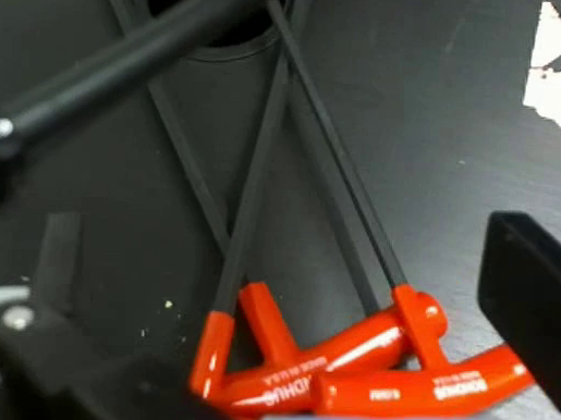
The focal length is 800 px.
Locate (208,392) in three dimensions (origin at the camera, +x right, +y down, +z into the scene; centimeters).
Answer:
(-2.8, 7.0, 31.0)

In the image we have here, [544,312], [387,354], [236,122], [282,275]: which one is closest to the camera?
[544,312]

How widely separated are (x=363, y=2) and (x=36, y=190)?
0.626 feet

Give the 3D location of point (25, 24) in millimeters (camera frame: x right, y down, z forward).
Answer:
(-134, -99, 404)

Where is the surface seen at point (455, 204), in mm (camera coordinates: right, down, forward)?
(75, -3, 373)

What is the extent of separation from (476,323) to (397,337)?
41 millimetres

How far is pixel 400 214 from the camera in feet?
1.21

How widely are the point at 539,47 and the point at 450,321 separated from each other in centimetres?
14.7

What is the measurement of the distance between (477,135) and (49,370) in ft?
1.04

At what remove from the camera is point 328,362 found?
322mm

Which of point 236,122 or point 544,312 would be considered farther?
point 236,122

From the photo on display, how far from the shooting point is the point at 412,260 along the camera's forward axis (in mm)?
361

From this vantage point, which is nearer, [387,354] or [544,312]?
[544,312]

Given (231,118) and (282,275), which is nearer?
(282,275)

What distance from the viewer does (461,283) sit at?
35.8 cm

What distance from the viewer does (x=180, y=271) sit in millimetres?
352

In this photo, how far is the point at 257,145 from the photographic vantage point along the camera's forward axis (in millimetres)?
375

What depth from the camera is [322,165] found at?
378 mm

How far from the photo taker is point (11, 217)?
35.7 cm

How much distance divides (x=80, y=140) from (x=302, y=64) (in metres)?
0.11

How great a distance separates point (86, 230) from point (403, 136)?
15.3cm

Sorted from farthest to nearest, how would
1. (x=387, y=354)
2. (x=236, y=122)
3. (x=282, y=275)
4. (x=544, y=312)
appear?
1. (x=236, y=122)
2. (x=282, y=275)
3. (x=387, y=354)
4. (x=544, y=312)

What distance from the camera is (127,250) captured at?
35.5cm
